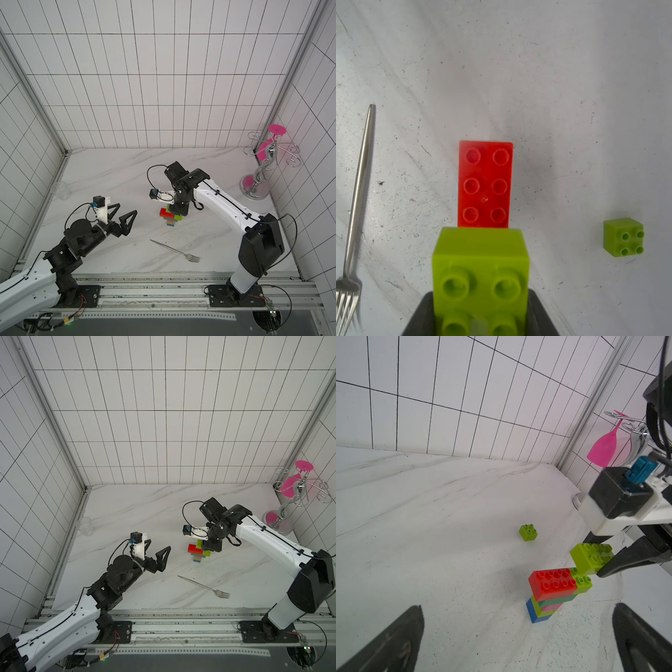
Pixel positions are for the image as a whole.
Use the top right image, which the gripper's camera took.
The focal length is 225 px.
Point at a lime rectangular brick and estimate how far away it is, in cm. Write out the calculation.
Location: (480, 263)
Edge pixels: (434, 301), (527, 301)
Apparent size = 527 − 434 = 93 px
Real size ≈ 3.3 cm
Depth = focal length × real size / apparent size = 225 × 3.3 / 93 = 8.0 cm
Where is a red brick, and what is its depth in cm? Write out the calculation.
Location: (486, 182)
Edge pixels: (458, 183), (511, 185)
Apparent size = √((511 − 458)² + (185 − 183)²) = 53 px
Real size ≈ 3.1 cm
Depth = focal length × real size / apparent size = 225 × 3.1 / 53 = 13.2 cm
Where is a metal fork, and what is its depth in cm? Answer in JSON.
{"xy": [357, 218], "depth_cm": 22.0}
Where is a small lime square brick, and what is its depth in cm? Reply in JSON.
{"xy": [622, 237], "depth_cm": 23.7}
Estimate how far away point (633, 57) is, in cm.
22.3
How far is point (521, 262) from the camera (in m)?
0.078
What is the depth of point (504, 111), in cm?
22.2
